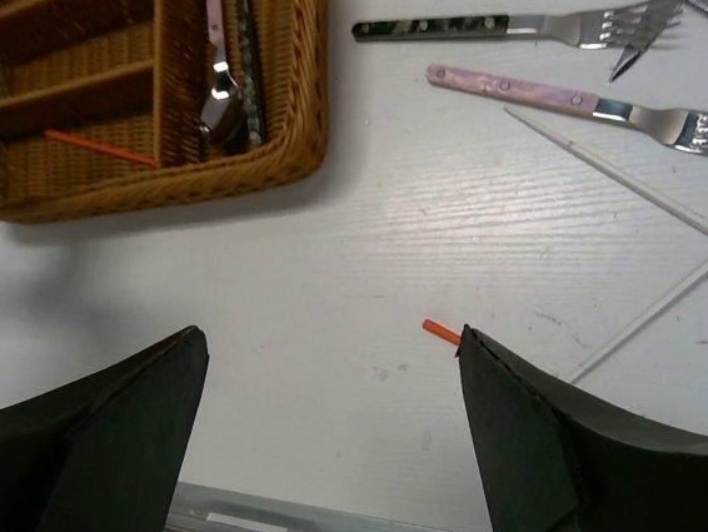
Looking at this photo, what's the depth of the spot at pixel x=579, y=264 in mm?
304 mm
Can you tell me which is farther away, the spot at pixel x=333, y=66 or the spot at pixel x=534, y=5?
the spot at pixel x=333, y=66
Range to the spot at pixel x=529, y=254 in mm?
316 mm
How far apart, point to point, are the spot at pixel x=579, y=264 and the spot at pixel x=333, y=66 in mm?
234 mm
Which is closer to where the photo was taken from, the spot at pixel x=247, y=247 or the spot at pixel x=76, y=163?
the spot at pixel x=247, y=247
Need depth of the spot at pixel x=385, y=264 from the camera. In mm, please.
353 mm
